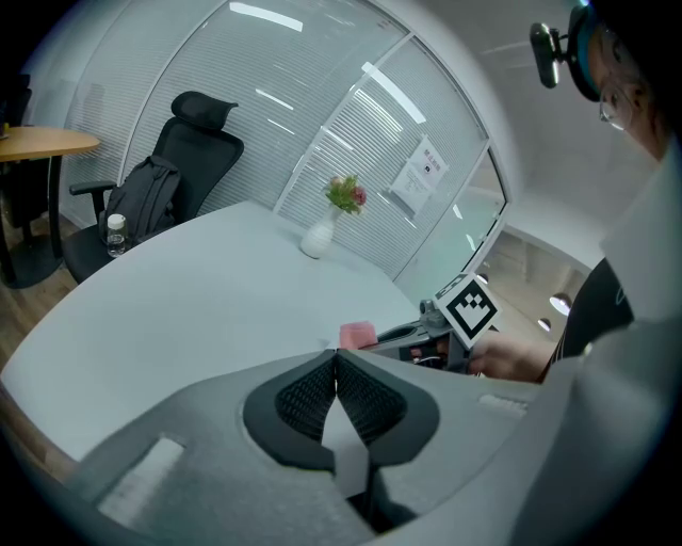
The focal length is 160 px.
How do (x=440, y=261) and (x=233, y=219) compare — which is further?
(x=440, y=261)

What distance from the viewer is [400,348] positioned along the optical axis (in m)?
0.184

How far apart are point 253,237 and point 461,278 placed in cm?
51.4

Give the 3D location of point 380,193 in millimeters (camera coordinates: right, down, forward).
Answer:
(276, -523, 1007)

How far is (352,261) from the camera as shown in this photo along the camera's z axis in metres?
0.905

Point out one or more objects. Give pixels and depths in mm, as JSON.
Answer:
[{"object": "cloth", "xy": [357, 333], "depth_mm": 225}]

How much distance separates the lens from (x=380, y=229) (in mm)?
1140

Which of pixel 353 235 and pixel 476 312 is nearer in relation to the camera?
pixel 476 312

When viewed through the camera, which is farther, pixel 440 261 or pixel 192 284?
pixel 440 261

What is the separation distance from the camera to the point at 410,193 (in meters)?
1.054

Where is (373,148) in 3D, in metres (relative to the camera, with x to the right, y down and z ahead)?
(0.208, -0.759, 0.848)

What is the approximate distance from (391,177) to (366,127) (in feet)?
1.182

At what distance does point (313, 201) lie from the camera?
0.909 metres

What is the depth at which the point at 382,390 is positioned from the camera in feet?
0.205

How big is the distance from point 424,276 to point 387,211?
87.3cm

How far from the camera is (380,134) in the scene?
81.2 cm

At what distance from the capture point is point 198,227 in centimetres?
31.4

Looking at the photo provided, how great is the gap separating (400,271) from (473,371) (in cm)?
131.0
